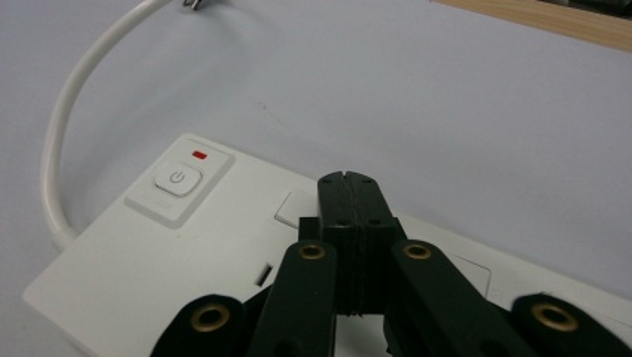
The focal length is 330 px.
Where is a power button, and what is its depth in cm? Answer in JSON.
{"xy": [178, 177], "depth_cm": 12.9}
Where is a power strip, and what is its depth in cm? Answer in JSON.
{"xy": [182, 243], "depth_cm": 11.3}
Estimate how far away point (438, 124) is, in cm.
17.8
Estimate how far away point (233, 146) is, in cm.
17.5
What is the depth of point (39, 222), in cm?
15.1
